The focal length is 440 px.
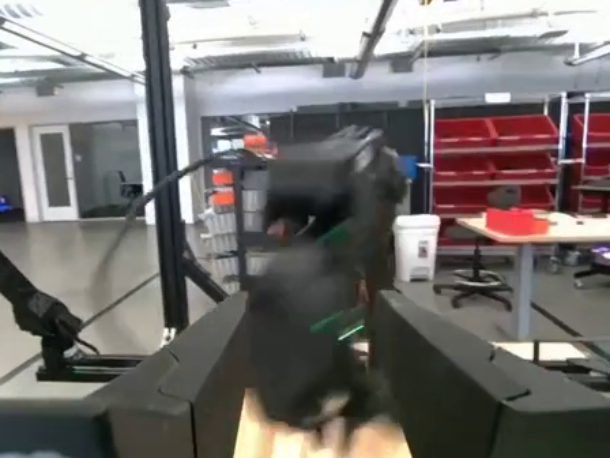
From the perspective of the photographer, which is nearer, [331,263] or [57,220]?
[331,263]

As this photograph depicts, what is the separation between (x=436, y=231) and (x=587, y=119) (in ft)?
5.488

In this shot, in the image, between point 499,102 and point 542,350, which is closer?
point 542,350

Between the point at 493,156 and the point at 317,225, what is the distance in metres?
4.163

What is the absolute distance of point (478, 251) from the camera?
3.698 m

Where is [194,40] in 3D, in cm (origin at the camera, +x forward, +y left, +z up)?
(443.2, 113.4, 191.9)

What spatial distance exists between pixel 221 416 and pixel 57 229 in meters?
5.931

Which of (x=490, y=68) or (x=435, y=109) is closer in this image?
(x=435, y=109)

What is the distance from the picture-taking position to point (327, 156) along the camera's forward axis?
1.026 ft

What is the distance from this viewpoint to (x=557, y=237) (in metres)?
2.252

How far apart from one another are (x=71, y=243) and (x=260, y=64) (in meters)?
3.027

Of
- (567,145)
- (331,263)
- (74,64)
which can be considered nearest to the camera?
(331,263)

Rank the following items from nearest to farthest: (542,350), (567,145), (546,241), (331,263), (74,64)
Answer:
(331,263)
(542,350)
(546,241)
(567,145)
(74,64)

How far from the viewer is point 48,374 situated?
77.2cm

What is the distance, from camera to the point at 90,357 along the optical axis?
0.806m

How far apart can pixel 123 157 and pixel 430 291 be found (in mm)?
3727

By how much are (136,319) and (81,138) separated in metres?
2.827

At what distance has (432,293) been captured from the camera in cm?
361.0

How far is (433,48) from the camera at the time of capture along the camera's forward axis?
15.625 feet

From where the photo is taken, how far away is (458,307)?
3.329 m

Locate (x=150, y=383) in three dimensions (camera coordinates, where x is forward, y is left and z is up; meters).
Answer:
(0.060, 0.022, -0.022)

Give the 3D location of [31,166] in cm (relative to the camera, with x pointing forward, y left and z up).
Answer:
(499.5, 324.6, 73.7)

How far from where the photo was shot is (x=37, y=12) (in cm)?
364.6
